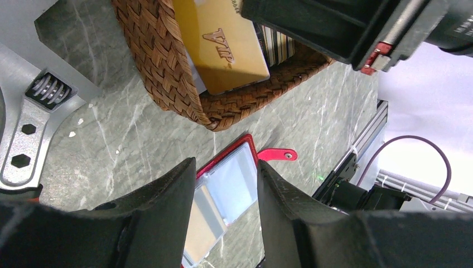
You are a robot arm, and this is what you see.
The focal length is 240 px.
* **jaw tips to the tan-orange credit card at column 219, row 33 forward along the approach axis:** 9.4 centimeters.
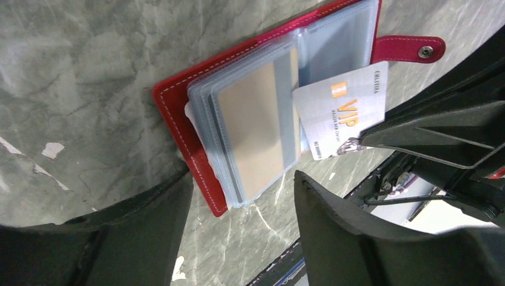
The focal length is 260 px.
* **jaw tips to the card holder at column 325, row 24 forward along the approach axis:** 6.4 centimeters.
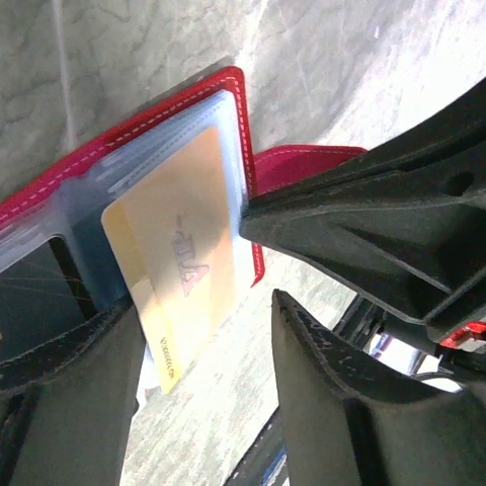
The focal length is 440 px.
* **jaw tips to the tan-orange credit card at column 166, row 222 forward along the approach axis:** 1.1 centimeters.
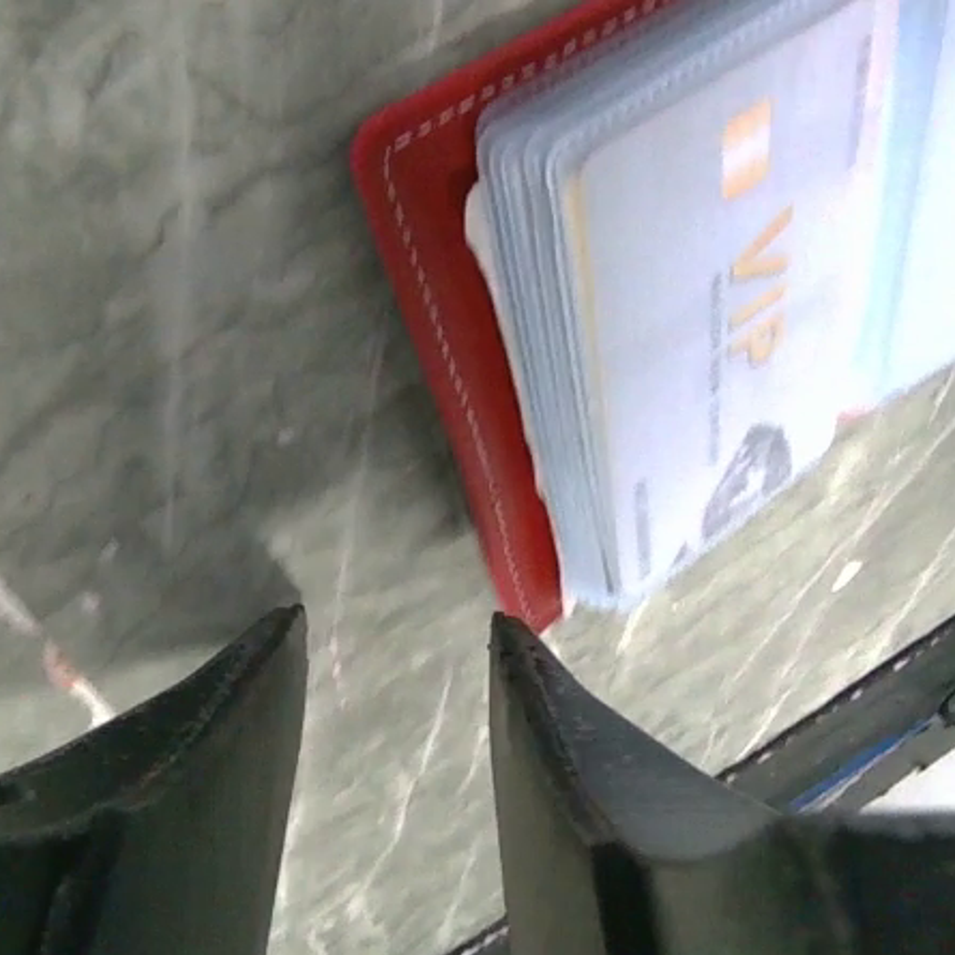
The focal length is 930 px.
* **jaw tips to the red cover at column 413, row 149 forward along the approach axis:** 2.0 centimeters.
